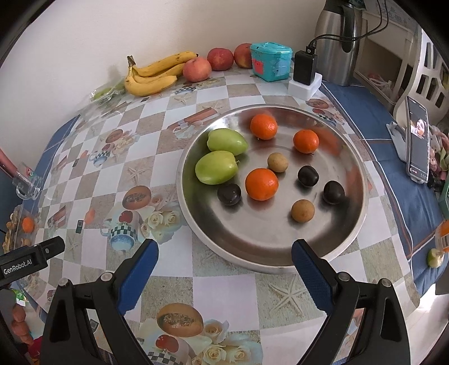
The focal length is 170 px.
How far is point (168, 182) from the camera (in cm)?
23.2
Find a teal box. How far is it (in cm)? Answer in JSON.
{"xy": [272, 58], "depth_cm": 27.1}
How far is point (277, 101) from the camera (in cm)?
28.7
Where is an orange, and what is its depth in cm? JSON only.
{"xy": [261, 181], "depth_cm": 17.5}
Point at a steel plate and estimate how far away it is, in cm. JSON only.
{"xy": [254, 235], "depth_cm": 18.2}
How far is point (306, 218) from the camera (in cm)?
16.6
